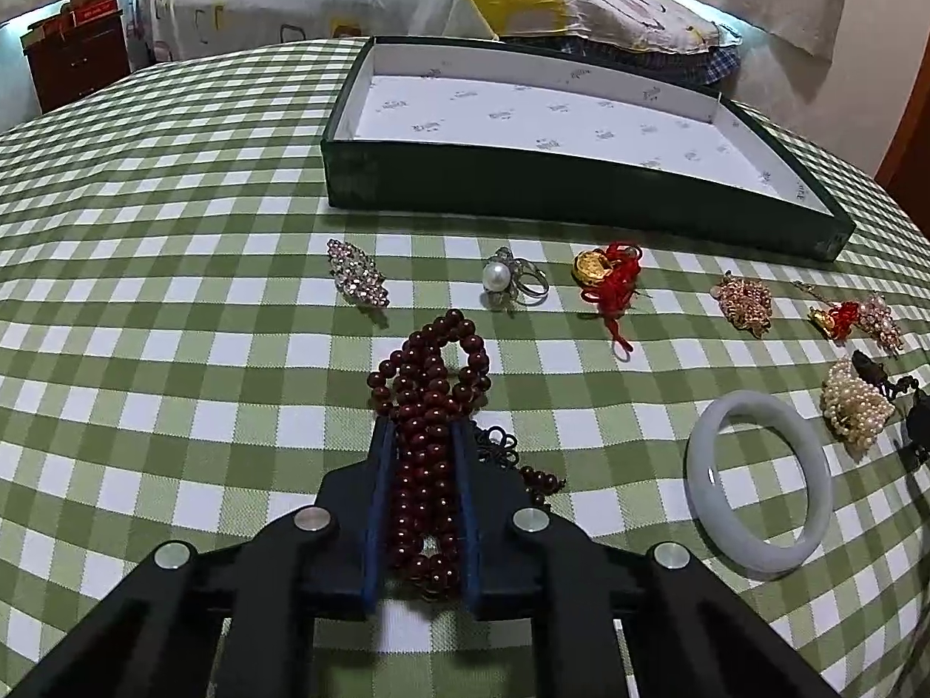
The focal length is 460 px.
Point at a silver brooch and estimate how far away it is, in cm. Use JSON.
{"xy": [356, 274], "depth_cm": 16.6}
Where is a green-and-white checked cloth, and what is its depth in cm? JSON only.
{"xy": [109, 351], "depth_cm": 14.4}
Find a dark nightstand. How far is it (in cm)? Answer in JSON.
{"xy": [81, 61], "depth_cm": 127.1}
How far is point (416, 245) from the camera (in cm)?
19.2
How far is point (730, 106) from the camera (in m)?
0.32
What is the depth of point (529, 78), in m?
0.34
